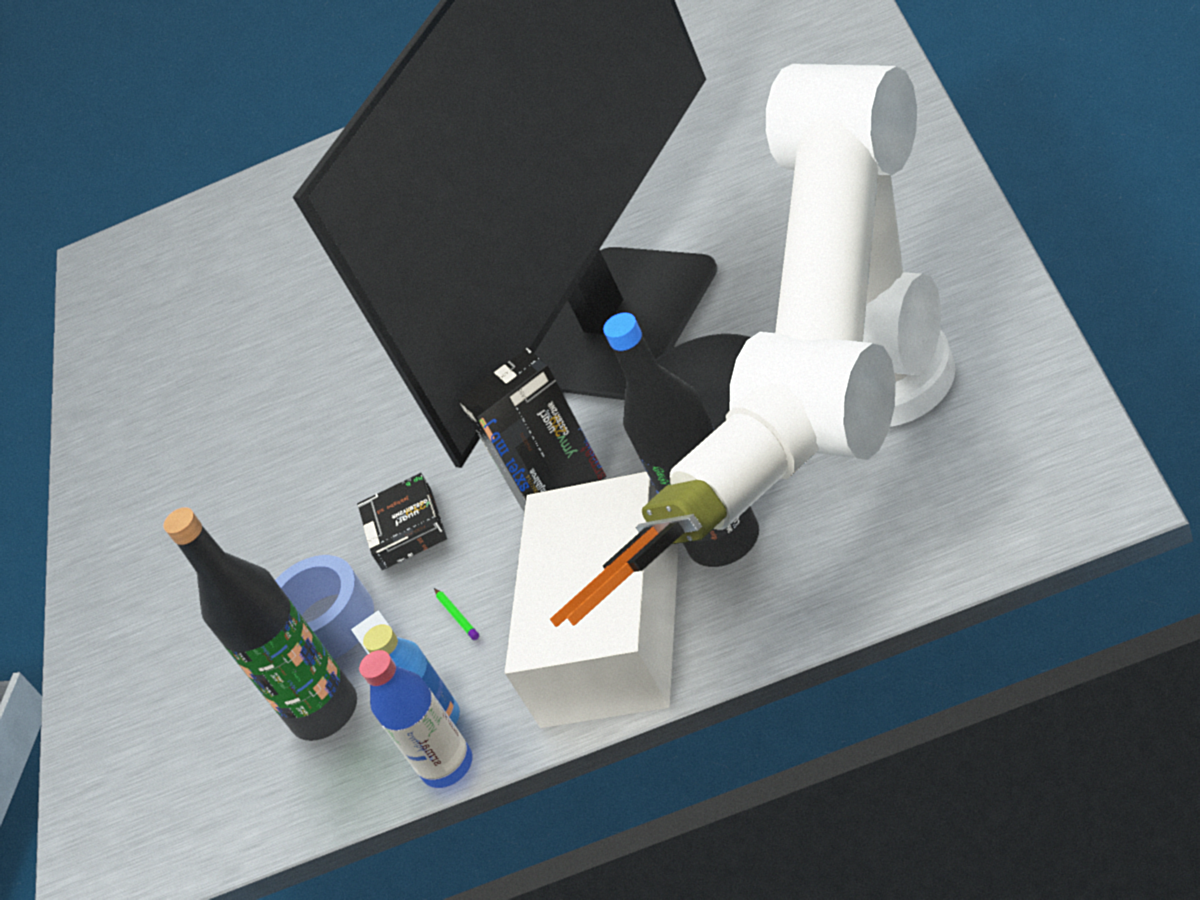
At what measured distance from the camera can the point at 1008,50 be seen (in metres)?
3.590

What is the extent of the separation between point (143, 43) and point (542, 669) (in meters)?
3.237

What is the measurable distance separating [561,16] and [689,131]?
0.402 m

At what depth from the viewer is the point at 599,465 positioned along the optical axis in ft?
6.985

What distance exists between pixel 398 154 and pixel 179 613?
0.609 meters

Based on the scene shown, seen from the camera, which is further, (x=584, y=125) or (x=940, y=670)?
(x=940, y=670)

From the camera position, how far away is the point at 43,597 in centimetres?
351.9

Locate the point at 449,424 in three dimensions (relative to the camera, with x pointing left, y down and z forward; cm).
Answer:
(15.1, -2.6, 205.5)

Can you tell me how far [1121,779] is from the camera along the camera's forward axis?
1482mm

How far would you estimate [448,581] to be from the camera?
83.55 inches

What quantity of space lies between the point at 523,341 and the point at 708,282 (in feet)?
0.843

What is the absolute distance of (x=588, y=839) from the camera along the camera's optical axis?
109.03 inches

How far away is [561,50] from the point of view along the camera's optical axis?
84.11 inches

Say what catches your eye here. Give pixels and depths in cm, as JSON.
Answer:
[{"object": "pen", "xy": [457, 614], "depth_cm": 207.2}, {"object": "monitor", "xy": [510, 196], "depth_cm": 209.3}]

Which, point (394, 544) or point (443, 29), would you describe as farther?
point (394, 544)

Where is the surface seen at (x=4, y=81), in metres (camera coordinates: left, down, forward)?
(1.410, -0.873, 4.852)

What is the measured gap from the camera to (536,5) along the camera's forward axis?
2.091 metres
